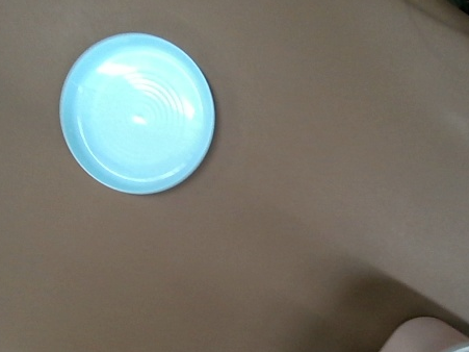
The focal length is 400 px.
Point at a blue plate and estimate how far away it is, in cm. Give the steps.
Location: (138, 112)
Edge pixels: (74, 64), (200, 165)
Apparent span = √((200 - 74)² + (165 - 64)²) = 161 px
Real span ≈ 19.0 cm
Distance = focal length · real span / apparent span = 400 · 19.0 / 161 = 47.2 cm
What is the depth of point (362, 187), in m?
0.51
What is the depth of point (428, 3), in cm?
47.1
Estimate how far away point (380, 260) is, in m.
0.53
